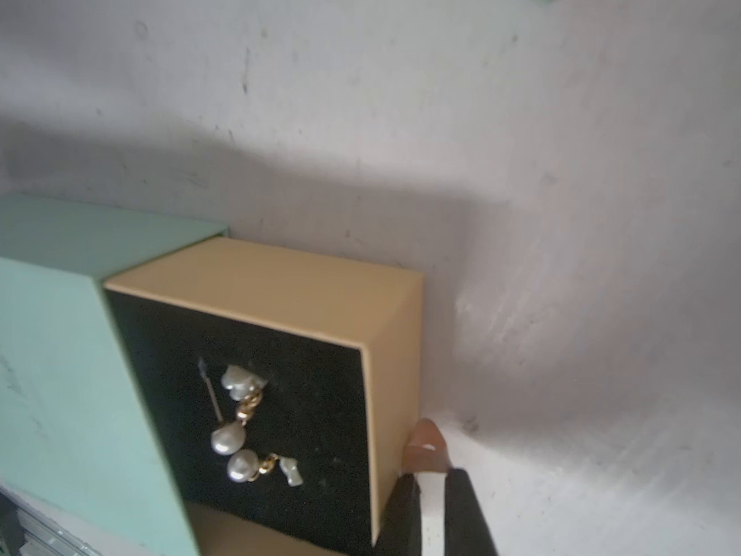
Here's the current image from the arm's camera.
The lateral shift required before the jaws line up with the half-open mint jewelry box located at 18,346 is 10.7 cm to the left.
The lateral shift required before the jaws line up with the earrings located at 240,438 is 5.2 cm to the left.
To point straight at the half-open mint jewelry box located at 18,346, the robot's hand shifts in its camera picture up.
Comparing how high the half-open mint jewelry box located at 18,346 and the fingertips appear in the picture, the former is higher.
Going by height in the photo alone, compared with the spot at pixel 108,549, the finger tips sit higher.
